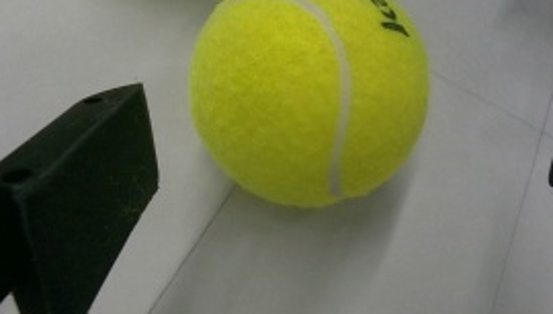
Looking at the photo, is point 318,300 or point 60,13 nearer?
point 318,300

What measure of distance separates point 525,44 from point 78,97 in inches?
7.36

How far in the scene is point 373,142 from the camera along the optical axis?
0.335 feet

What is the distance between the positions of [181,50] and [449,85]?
107 millimetres

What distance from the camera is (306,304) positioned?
0.439 feet

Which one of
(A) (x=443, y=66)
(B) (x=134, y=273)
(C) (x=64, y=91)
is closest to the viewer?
(B) (x=134, y=273)

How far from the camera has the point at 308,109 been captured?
9.6 cm

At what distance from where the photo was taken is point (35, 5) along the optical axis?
0.171 metres

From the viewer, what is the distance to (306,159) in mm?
102

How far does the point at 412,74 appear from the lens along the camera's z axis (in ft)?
0.341

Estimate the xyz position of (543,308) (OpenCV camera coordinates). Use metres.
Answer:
(0.089, 0.051, 0.140)

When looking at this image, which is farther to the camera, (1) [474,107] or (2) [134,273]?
(1) [474,107]

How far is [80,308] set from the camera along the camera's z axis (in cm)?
7.4

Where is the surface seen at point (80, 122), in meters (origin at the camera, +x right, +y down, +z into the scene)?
(-0.033, -0.006, 0.079)

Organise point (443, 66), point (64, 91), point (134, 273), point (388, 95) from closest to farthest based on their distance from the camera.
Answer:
point (388, 95) < point (134, 273) < point (64, 91) < point (443, 66)

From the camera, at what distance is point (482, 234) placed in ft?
0.489

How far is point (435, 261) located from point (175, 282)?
0.082 meters

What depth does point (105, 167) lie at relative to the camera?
79 millimetres

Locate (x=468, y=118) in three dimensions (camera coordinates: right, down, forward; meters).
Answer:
(0.077, -0.016, 0.170)

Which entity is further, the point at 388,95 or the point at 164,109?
the point at 164,109

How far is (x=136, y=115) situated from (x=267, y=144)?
2.8cm

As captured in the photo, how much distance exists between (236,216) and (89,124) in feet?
0.239

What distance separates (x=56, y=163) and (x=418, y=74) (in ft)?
0.262
